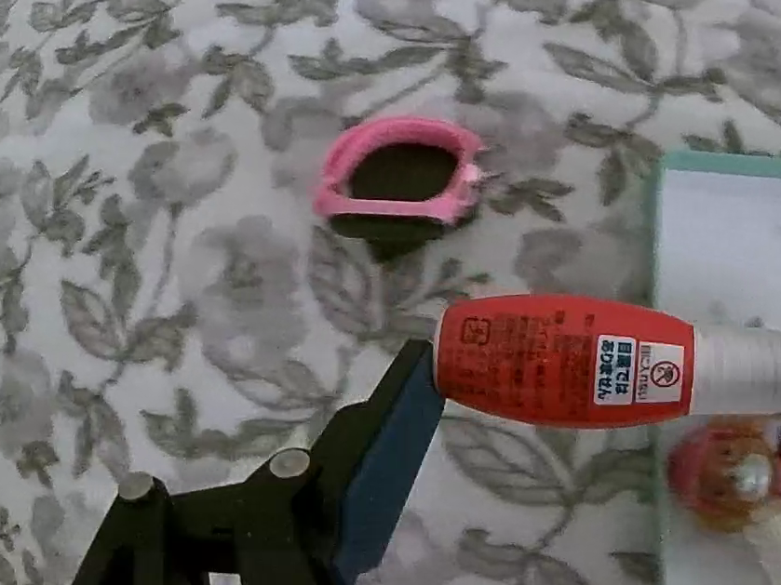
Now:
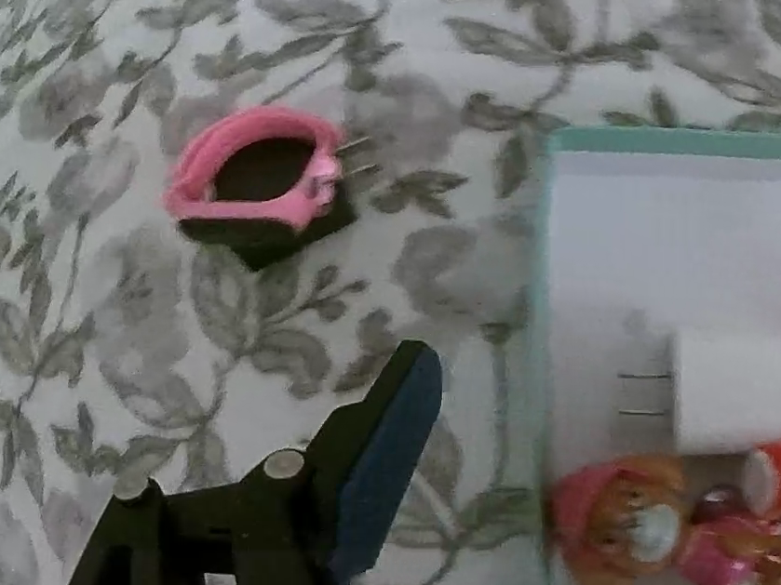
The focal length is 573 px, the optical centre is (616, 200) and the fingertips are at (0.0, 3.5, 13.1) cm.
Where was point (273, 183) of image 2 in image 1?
[410, 183]
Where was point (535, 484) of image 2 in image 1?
[647, 444]
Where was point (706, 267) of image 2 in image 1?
[771, 269]
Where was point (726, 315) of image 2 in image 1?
out of view
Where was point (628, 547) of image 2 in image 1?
[734, 495]
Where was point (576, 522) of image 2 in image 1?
[693, 475]
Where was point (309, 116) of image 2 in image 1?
[451, 127]
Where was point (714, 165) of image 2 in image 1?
[778, 186]
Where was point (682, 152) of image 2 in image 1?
[756, 175]
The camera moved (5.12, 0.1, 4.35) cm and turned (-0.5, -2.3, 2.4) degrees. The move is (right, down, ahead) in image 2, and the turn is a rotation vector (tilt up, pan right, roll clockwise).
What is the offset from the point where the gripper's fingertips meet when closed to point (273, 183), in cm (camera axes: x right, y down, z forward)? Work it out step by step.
Same point in image 1: (410, 183)
Lens distortion: too large to triangulate
Estimated depth: about 18.3 cm
Right of the camera: about -12.6 cm
Down from the camera: about -0.6 cm
Offset = (right, down, depth) - fingertips = (-12.6, -0.6, 18.3) - (0.0, 3.5, 13.1) = (-12.6, -4.1, 5.2) cm
Is that point where the fingertips would close? no
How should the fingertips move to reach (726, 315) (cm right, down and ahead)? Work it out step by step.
Same point in image 1: out of view, so can't triangulate
Estimated depth: about 21.3 cm
Right of the camera: about 4.2 cm
Down from the camera: about 4.4 cm
Offset = (right, down, depth) - fingertips = (4.2, 4.4, 21.3) - (0.0, 3.5, 13.1) = (4.2, 0.9, 8.2) cm
Is that point where the fingertips would close? no
